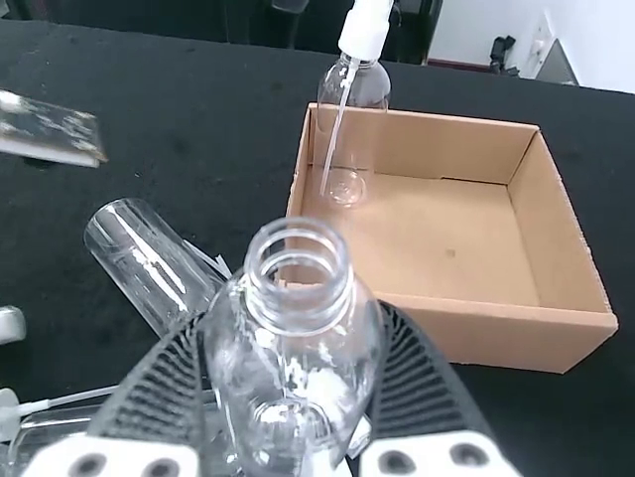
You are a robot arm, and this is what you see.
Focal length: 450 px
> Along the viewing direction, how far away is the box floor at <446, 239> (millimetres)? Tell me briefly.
Approximately 279 millimeters.
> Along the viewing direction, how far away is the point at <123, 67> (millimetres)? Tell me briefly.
Approximately 369 millimeters.
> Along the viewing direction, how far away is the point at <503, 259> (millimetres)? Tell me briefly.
Approximately 273 millimeters.
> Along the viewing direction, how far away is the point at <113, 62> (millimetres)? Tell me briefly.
Approximately 372 millimeters.
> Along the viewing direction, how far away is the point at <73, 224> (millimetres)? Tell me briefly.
Approximately 279 millimeters.
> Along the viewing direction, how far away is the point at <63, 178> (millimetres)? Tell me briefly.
Approximately 299 millimeters.
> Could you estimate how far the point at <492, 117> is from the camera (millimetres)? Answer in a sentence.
It's about 352 millimeters away.
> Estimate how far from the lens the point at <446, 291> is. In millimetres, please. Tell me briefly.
Looks like 259 millimeters.
